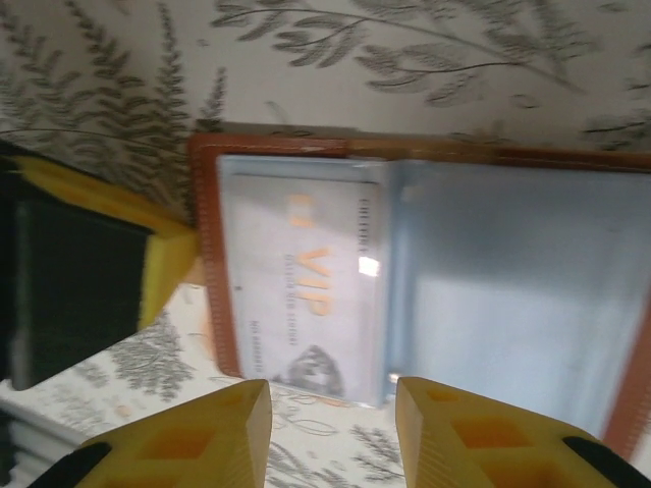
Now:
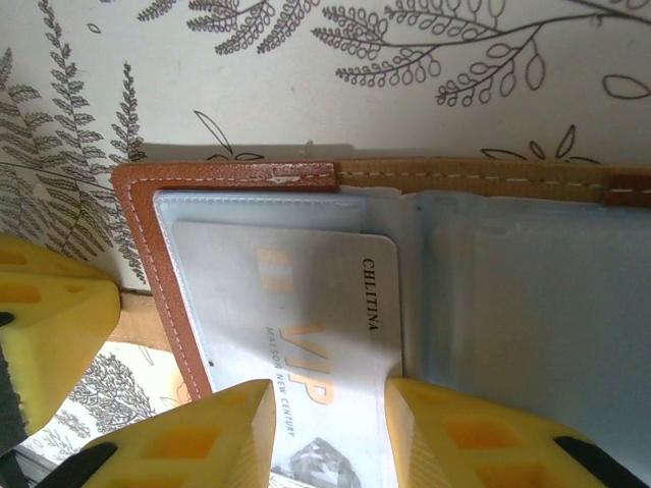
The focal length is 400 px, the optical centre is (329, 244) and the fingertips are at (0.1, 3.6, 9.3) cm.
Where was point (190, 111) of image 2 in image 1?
[264, 101]
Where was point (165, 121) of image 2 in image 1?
[243, 107]
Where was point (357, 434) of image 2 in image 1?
[344, 338]
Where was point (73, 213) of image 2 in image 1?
[148, 174]
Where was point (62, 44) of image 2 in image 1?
[173, 50]
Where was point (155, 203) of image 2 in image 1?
[217, 162]
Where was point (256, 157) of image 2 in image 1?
[306, 134]
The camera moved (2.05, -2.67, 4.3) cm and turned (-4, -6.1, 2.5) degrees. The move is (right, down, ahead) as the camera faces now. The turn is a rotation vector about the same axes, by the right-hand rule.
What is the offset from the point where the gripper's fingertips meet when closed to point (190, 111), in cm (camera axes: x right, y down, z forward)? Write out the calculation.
Match in image 1: (264, 101)
Lens distortion: small
With the camera's turn undone = (264, 101) rotated by (4, 6.1, -2.5) degrees = (299, 73)
Shift in x = 299 - 190 = 109 px
Pixels from centre = 299 - 329 = -30 px
Depth = (focal length · move right - pixels from centre · move ahead) / shift = (400 · 2.05 - (-30) · 4.3) / 109 = (820 - (-129)) / 109 = 949 / 109 = 8.7 cm
Right of the camera = (x - centre x) · depth / focal length = (190 - 329) · 8.7 / 400 = -3.0 cm
Down from the camera = (y - centre y) · depth / focal length = (111 - 244) · 8.7 / 400 = -2.9 cm
From the fingertips = (right, down, depth) - fingertips = (-3.0, -2.9, 8.7) - (0.1, 3.6, 9.3) = (-3.1, -6.5, -0.6) cm
Would closing now pinch that exact spot? no
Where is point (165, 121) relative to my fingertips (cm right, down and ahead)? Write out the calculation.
Match in image 1: (243, 107)
Lens distortion: small
With the camera's turn undone = (243, 107) rotated by (4, 6.1, -2.5) degrees = (279, 81)
Shift in x = 279 - 165 = 114 px
Pixels from centre = 279 - 329 = -50 px
Depth = (focal length · move right - pixels from centre · move ahead) / shift = (400 · 2.05 - (-50) · 4.3) / 114 = (820 - (-215)) / 114 = 1035 / 114 = 9.1 cm
Right of the camera = (x - centre x) · depth / focal length = (165 - 329) · 9.1 / 400 = -3.7 cm
Down from the camera = (y - centre y) · depth / focal length = (121 - 244) · 9.1 / 400 = -2.8 cm
From the fingertips = (right, down, depth) - fingertips = (-3.7, -2.8, 9.1) - (0.1, 3.6, 9.3) = (-3.8, -6.4, -0.2) cm
Would closing now pinch that exact spot? no
